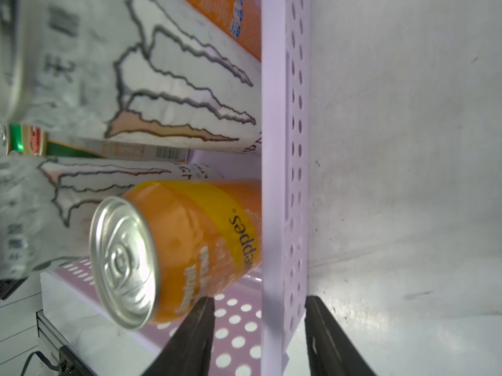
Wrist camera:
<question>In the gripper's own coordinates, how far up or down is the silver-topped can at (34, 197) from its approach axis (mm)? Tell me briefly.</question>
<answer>Shift 42 mm up.</answer>
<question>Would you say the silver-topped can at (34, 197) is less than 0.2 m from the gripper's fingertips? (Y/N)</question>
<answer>Y</answer>
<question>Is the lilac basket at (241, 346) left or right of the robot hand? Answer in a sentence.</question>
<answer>Compared with the jaws, the lilac basket at (241, 346) is off to the left.</answer>
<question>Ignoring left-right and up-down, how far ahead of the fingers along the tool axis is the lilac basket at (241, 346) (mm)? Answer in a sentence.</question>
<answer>Measured along the approach axis, the fingertips are short of the lilac basket at (241, 346) by 17 mm.</answer>
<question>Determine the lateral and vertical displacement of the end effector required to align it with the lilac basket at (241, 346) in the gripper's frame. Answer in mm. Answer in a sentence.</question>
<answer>It's 13 mm left and 59 mm down in the gripper's frame.</answer>
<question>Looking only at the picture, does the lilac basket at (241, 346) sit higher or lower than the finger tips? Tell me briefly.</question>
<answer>The lilac basket at (241, 346) is lower in the picture.</answer>
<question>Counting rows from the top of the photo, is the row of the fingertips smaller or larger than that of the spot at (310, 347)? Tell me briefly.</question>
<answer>The row number is smaller for the fingertips.</answer>
